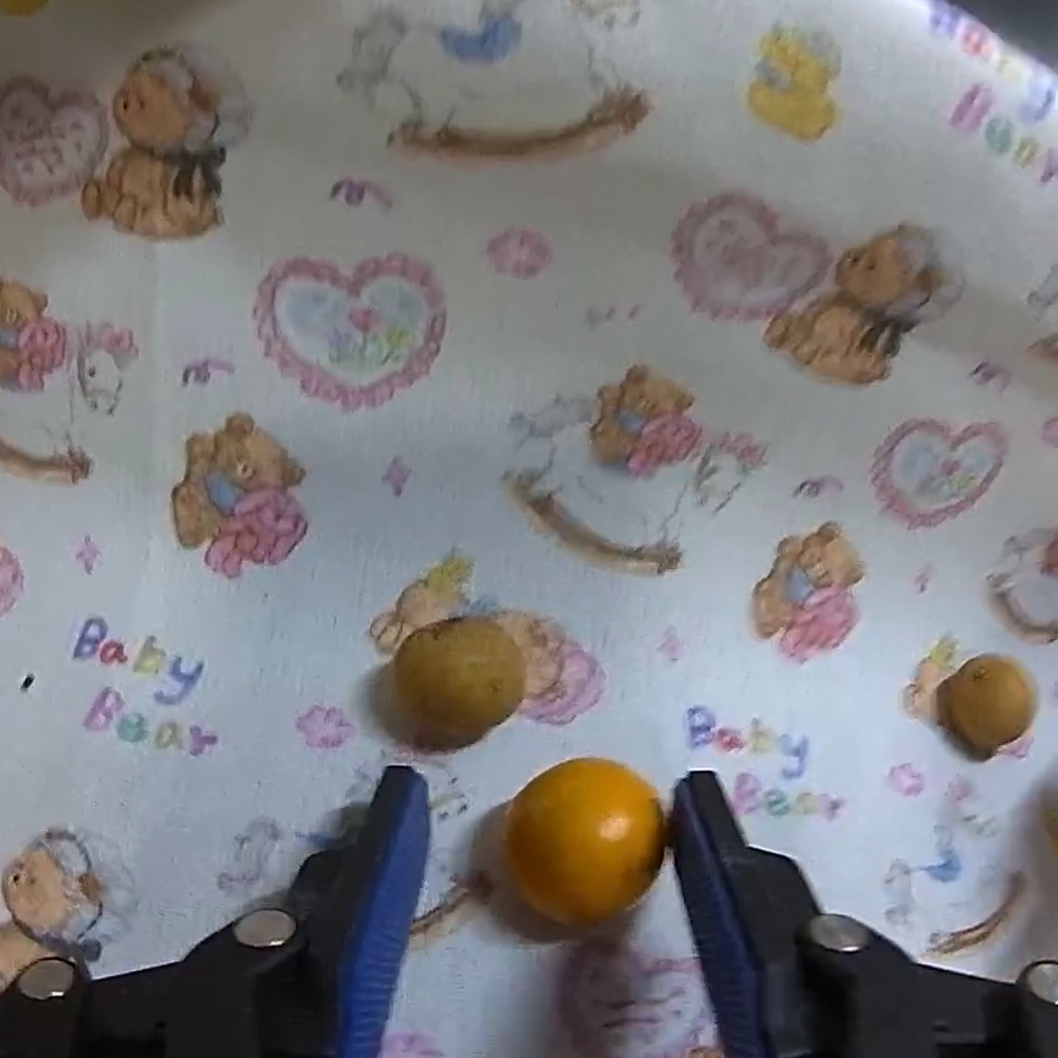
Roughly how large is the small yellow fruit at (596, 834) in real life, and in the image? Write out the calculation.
Real size ≈ 2.7 cm
Opposite edges: (512, 876), (659, 803)
Size in the image = √((659 − 512)² + (876 − 803)²) = 164 px
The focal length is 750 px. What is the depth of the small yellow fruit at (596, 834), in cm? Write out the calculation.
Depth = focal length × real size / size in the image = 750 × 2.7 / 164 = 12.3 cm
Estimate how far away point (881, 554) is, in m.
0.17
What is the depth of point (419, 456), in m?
0.15
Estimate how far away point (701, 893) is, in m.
0.10
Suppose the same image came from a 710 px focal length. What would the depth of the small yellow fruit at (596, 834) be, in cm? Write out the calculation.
Depth = focal length × real size / size in the image = 710 × 2.7 / 164 = 11.7 cm
